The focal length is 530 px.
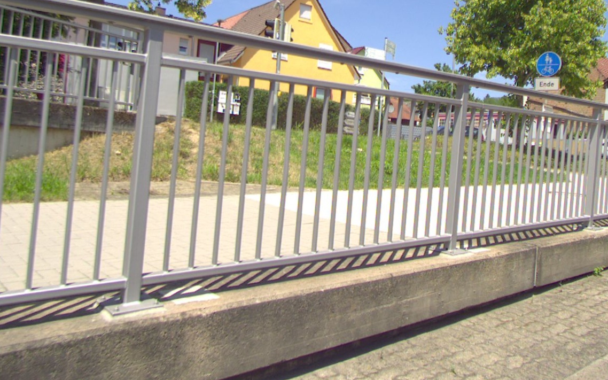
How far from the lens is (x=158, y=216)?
5.13 m

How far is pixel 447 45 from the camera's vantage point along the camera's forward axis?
64.4ft

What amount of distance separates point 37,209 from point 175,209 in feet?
4.13

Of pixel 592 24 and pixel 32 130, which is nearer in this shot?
pixel 32 130

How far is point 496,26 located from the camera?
1833cm

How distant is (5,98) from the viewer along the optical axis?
59.5 feet

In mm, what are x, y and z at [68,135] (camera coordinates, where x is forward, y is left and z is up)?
(7512, 3293, 746)

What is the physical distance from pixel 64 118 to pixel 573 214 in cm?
678

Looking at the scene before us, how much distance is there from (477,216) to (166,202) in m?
3.44

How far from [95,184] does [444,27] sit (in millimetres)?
15570

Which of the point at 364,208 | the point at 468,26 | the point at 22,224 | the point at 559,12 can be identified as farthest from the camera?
the point at 468,26

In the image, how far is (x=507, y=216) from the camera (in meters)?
6.01

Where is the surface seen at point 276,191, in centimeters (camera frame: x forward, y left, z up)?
(741, 37, -1)

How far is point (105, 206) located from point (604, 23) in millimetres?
18636

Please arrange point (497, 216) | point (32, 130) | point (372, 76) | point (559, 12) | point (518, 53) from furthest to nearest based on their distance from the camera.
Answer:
point (372, 76), point (518, 53), point (559, 12), point (32, 130), point (497, 216)

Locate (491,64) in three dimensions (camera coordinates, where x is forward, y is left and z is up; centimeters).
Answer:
(1965, -716, 457)

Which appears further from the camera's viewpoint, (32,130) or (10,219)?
(32,130)

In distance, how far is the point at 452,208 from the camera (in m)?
6.50

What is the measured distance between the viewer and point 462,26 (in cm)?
1821

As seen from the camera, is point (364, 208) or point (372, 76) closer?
point (364, 208)

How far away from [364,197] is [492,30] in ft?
46.0

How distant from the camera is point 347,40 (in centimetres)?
3740

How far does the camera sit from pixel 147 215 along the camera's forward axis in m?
5.11
